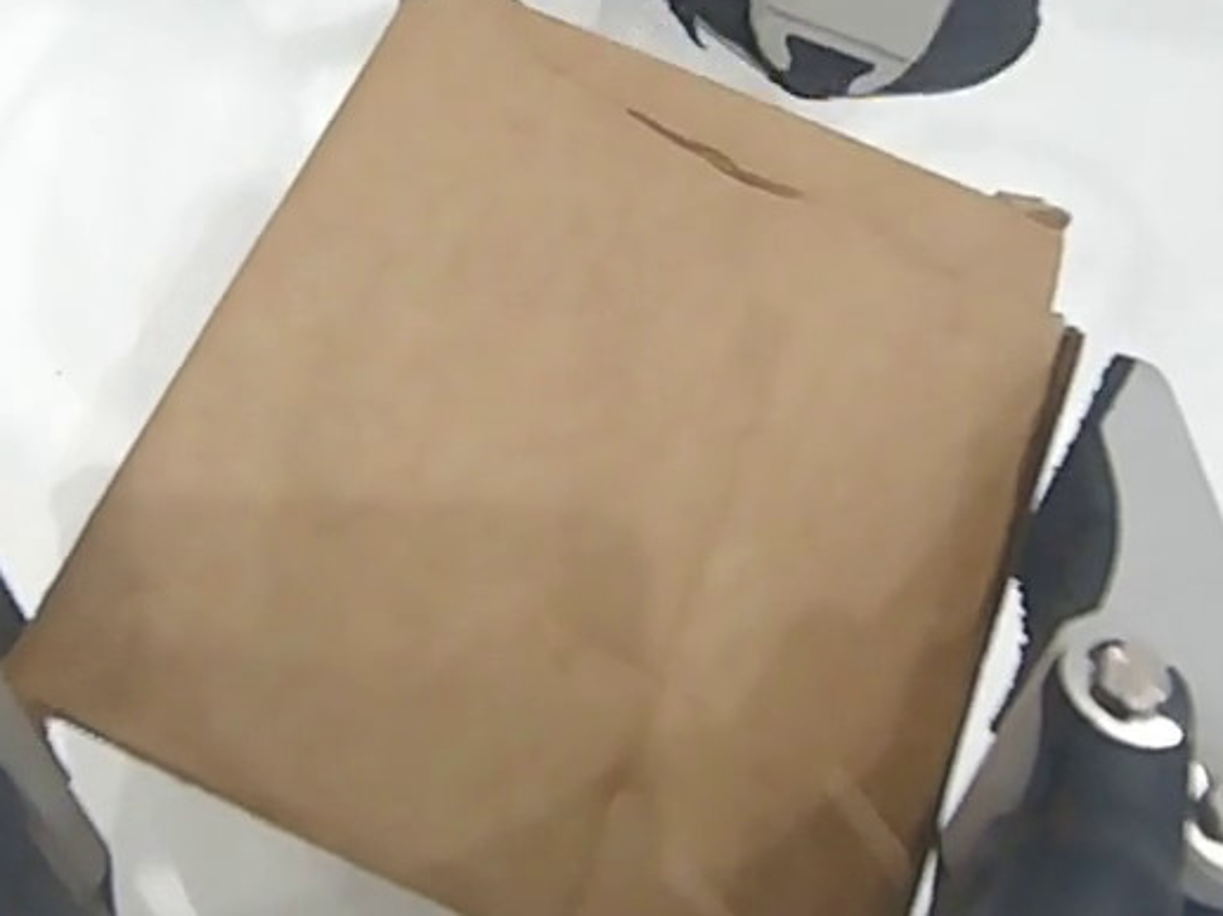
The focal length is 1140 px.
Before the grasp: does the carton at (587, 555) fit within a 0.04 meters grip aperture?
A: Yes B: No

B

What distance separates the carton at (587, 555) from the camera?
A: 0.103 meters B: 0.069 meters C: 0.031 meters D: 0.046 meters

A

